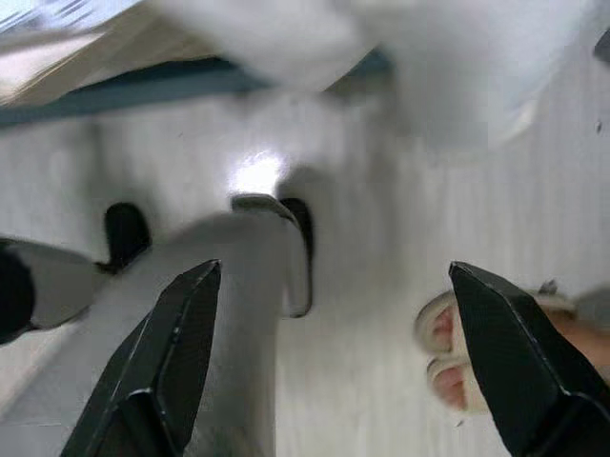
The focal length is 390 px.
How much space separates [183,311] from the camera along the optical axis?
3.28 inches

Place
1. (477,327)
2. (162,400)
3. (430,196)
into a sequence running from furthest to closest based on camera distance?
(430,196) > (477,327) > (162,400)

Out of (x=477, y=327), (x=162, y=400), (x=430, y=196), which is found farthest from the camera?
(x=430, y=196)

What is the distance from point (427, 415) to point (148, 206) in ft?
2.043

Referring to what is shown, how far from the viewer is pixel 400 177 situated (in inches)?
24.77

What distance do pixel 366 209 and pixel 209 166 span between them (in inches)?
10.46

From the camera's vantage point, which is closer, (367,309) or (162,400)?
(162,400)

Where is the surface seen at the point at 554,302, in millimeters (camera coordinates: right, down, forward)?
(422, 134, 652)

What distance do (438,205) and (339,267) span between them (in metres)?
0.192

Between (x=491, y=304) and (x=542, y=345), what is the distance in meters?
0.017

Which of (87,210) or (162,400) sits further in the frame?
(87,210)

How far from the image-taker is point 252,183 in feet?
2.095

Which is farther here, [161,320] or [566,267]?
[566,267]

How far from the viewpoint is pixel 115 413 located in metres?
0.065

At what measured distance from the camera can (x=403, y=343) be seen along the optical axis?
0.678m

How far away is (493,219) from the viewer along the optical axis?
2.129 ft

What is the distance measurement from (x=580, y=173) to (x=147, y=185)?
717 mm

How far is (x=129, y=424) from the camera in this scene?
0.067 m

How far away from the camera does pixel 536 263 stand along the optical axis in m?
0.654

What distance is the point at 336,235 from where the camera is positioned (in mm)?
641

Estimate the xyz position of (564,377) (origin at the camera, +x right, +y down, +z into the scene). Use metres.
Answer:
(0.046, 0.028, 0.069)

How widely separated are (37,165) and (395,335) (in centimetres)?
66.3

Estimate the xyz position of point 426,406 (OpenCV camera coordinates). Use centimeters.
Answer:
(22.2, 33.6, 70.5)
